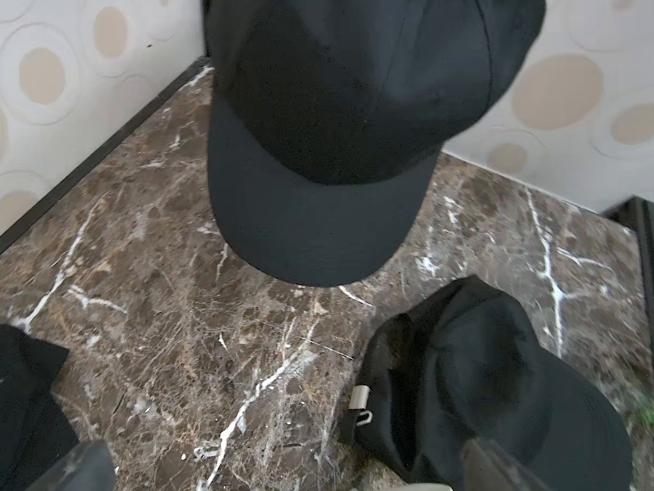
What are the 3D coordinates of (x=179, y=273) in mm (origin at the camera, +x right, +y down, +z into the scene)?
(-168, 29, 393)

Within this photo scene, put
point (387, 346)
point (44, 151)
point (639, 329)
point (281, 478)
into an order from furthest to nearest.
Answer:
point (639, 329) → point (44, 151) → point (387, 346) → point (281, 478)

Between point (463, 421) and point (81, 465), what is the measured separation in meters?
0.281

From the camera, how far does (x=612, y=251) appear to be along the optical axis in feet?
1.773

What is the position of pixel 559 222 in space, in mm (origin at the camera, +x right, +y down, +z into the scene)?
(321, -29, 552)

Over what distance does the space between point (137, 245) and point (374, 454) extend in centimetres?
32.3

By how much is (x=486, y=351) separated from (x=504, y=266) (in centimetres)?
18.4

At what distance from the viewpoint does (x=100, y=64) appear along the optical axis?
45.3cm

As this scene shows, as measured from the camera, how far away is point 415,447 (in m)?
0.295

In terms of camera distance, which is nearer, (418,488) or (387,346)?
(418,488)

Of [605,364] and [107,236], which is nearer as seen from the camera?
[107,236]

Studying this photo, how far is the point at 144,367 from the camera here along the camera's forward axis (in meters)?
0.333

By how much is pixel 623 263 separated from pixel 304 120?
0.542 meters

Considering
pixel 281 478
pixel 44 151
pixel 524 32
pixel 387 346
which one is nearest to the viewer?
pixel 524 32

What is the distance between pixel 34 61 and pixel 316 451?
487mm

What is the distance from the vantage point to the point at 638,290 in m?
0.513

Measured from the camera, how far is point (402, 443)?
0.998ft

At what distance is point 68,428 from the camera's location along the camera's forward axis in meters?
0.289

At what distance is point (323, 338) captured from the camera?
38.8 centimetres

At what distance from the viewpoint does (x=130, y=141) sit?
48.3 centimetres

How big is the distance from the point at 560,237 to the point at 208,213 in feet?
1.557

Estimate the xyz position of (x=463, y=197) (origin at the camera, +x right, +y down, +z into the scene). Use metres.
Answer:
(0.190, -0.063, 0.544)

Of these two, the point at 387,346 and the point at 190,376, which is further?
the point at 387,346
